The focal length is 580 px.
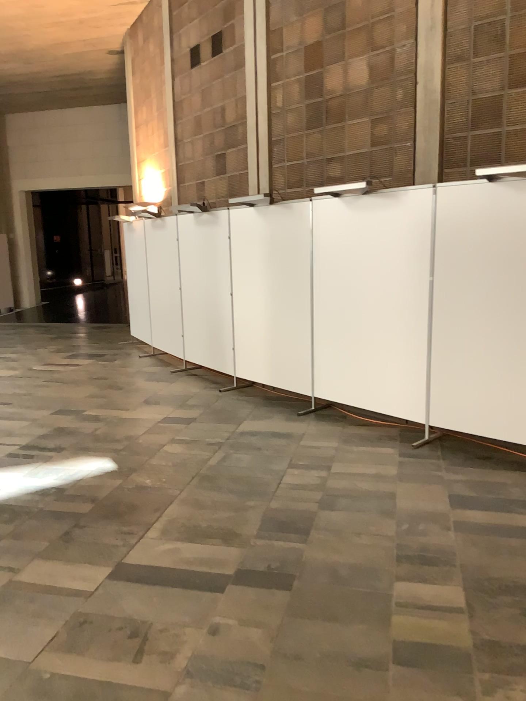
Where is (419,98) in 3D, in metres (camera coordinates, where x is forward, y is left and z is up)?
(4.52, -1.22, 1.90)

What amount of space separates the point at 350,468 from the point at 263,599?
1600 mm

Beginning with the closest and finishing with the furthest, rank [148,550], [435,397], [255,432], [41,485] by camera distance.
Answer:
1. [148,550]
2. [41,485]
3. [435,397]
4. [255,432]

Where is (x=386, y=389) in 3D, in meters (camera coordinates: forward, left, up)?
(4.83, -1.03, -0.38)

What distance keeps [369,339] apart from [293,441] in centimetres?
106

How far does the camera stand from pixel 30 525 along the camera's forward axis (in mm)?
3369

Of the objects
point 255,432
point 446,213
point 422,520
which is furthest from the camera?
point 255,432

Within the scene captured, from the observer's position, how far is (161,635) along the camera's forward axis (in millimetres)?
2391

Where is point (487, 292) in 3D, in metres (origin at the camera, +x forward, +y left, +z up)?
(4.08, -1.58, 0.35)

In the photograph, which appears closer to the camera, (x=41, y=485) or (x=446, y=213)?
(x=41, y=485)

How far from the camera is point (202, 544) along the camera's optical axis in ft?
10.2

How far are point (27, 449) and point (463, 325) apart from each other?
344 centimetres

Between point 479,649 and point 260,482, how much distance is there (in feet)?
6.09

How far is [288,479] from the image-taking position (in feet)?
12.8

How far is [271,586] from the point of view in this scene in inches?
107

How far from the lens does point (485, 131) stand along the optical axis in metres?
4.23

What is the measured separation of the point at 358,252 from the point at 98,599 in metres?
3.28

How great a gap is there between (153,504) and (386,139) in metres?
3.40

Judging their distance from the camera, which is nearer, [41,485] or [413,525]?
[413,525]

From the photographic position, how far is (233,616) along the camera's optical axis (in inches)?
98.6

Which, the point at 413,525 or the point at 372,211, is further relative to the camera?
the point at 372,211

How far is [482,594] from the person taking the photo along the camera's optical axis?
8.55 feet

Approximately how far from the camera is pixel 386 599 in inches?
102
